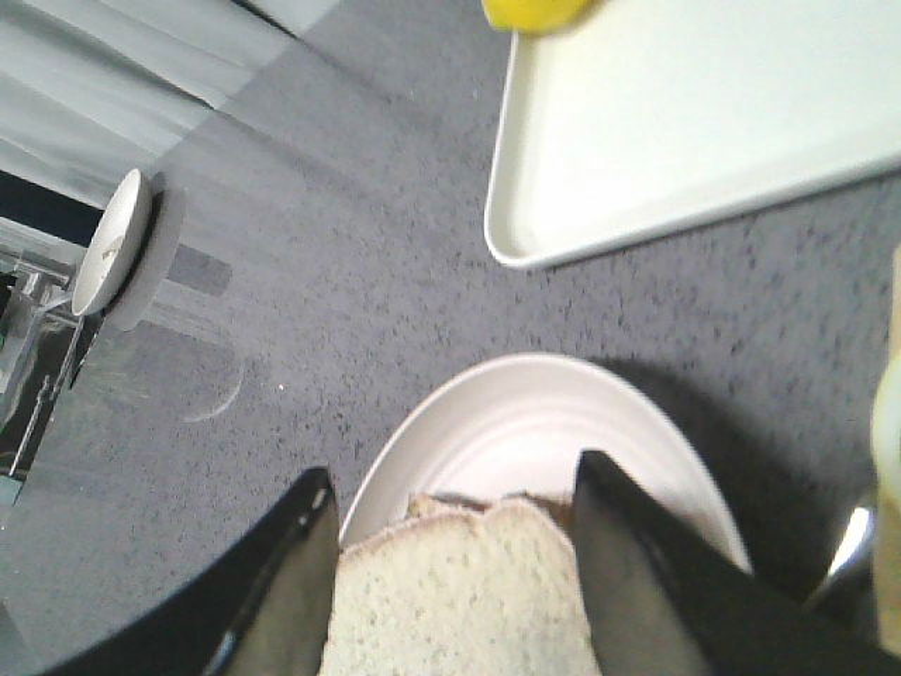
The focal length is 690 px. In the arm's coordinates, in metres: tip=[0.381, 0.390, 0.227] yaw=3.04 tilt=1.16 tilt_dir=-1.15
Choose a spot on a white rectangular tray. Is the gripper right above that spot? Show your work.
White rectangular tray: pixel (658, 119)
Going straight down, the gripper lands at: (787, 593)
Gap right in the picture ≈ -0.002 m
Gap up in the picture ≈ 0.174 m
Picture right, in the arm's axes = (cos(yaw), sin(yaw)) = (cos(3.04), sin(3.04)) = (-0.995, 0.101)
Picture up, in the arm's axes = (-sin(yaw), cos(yaw)) = (-0.101, -0.995)
Move = gap right × picture right + gap up × picture up = -0.002 × (-0.995, 0.101) + 0.174 × (-0.101, -0.995) = (-0.016, -0.173) m
Target = tip + move = (0.381, 0.390) + (-0.016, -0.173) = (0.365, 0.217) m
Distance to move = √((-0.016)² + (-0.173)²) = 0.174 m
Lined up (within 0.02 m)? 0.174 ≥ 0.02, so no
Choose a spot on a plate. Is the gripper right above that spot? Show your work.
Plate: pixel (501, 430)
Going straight down, the gripper lands at: (787, 593)
Gap right in the picture ≈ -0.084 m
Gap up in the picture ≈ 0.069 m
Picture right, in the arm's axes = (cos(yaw), sin(yaw)) = (cos(3.04), sin(3.04)) = (-0.995, 0.101)
Picture up, in the arm's axes = (-sin(yaw), cos(yaw)) = (-0.101, -0.995)
Move = gap right × picture right + gap up × picture up = -0.084 × (-0.995, 0.101) + 0.069 × (-0.101, -0.995) = (0.077, -0.077) m
Target = tip + move = (0.381, 0.390) + (0.077, -0.077) = (0.458, 0.313) m
Distance to move = √(0.077² + (-0.077)²) = 0.109 m
Lined up (within 0.02 m)? 0.109 ≥ 0.02, so no
